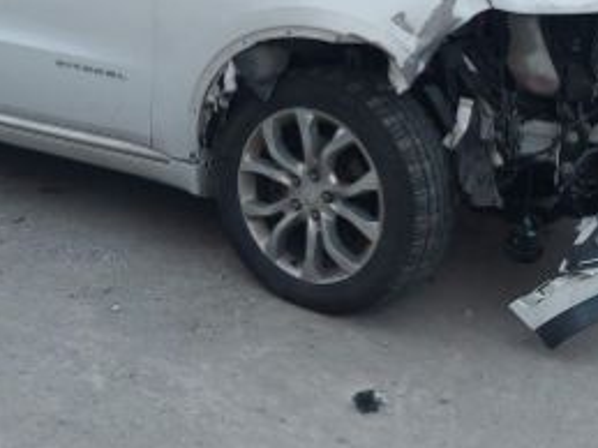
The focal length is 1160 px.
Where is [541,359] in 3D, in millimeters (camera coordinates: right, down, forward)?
(777, 429, 3959)

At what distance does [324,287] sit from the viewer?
4043 millimetres

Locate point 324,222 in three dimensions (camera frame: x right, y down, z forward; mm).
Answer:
(84, -6, 4020)

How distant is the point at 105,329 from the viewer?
3.91 metres

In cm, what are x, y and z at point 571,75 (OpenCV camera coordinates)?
(87, -48, 385)

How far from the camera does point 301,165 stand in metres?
4.01

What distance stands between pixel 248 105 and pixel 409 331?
950 millimetres

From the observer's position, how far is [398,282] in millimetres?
3927

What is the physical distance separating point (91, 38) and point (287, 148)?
88 centimetres

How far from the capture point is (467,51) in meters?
3.86

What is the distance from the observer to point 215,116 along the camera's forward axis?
13.9 ft

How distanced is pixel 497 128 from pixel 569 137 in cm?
22

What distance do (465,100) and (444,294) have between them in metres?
0.85

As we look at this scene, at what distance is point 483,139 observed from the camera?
3.89 metres

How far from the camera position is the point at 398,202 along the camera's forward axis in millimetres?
3806

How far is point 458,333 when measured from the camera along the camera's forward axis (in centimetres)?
410

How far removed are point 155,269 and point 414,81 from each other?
1.27m

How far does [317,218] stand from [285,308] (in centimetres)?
36
